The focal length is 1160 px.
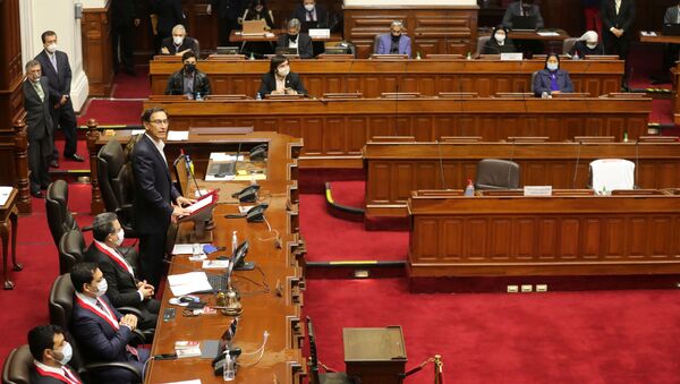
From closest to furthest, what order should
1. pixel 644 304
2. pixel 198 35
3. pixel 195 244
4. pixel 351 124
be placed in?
1. pixel 195 244
2. pixel 644 304
3. pixel 351 124
4. pixel 198 35

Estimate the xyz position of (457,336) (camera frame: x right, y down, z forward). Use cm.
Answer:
(97, 120, 957)

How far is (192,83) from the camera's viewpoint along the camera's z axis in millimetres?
12969

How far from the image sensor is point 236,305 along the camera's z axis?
7.34 metres

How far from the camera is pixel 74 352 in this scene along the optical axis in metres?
6.85

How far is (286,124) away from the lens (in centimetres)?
1276

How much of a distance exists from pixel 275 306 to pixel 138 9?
12.0 m

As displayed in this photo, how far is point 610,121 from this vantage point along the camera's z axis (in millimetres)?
13055

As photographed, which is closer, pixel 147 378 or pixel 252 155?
pixel 147 378

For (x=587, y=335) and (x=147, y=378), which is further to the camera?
(x=587, y=335)

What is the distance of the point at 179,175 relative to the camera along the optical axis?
949cm

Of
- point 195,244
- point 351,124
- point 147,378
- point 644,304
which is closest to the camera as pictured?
point 147,378

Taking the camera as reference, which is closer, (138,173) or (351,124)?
(138,173)

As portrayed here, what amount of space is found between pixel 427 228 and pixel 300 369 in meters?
3.77

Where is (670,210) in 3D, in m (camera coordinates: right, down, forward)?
(2.99, 0.16, 10.45)

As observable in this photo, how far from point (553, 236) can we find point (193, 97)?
182 inches

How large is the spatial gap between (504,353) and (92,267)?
367 centimetres

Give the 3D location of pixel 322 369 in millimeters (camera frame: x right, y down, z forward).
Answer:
(-134, 1358, 8812)

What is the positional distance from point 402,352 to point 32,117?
5747mm

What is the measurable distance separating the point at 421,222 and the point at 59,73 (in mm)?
4894

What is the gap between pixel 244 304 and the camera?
293 inches

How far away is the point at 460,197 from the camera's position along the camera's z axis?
1023 centimetres

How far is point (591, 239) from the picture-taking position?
10.5 metres
